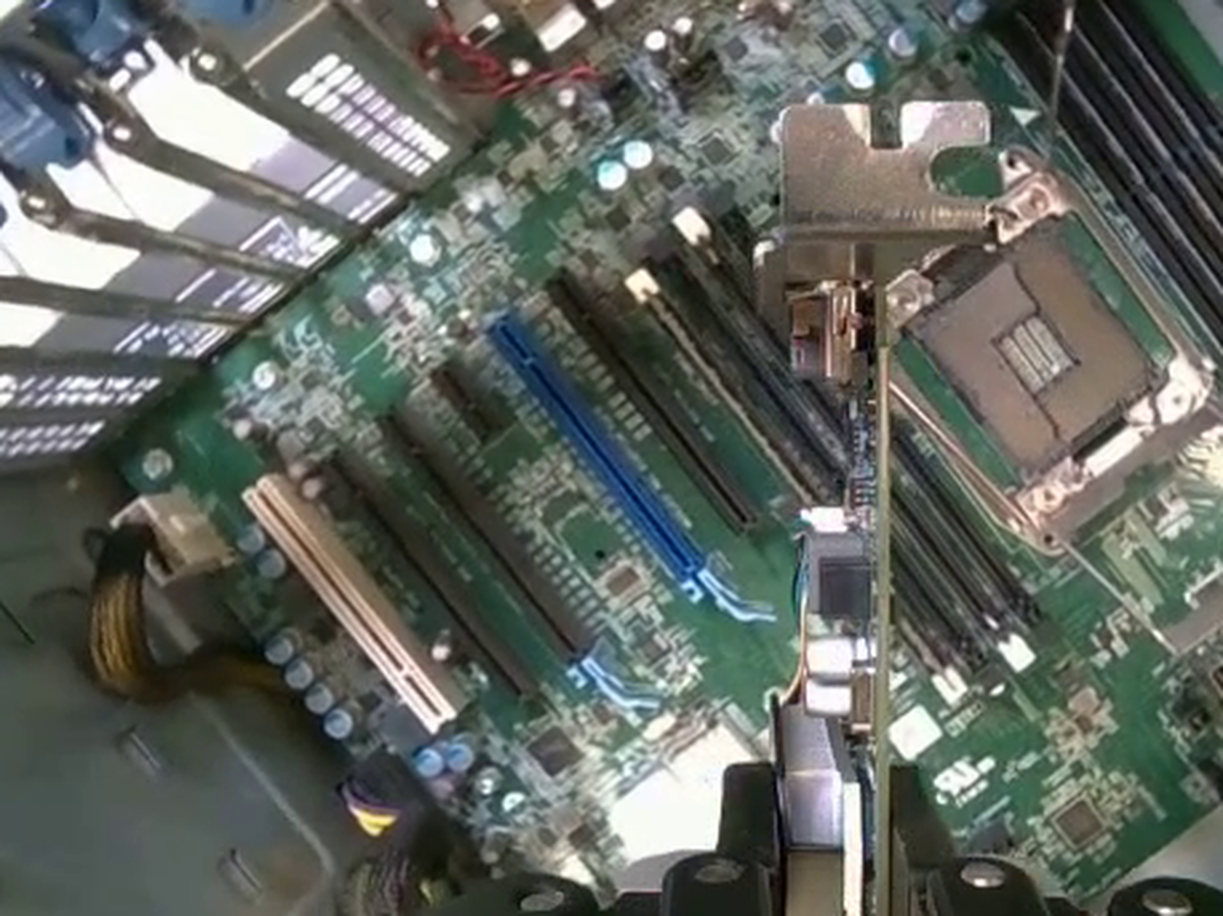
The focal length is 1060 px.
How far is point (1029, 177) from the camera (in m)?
0.294
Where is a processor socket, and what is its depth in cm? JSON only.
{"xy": [1050, 356], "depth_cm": 30.0}
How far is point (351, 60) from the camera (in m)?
0.210
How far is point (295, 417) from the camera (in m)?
0.303
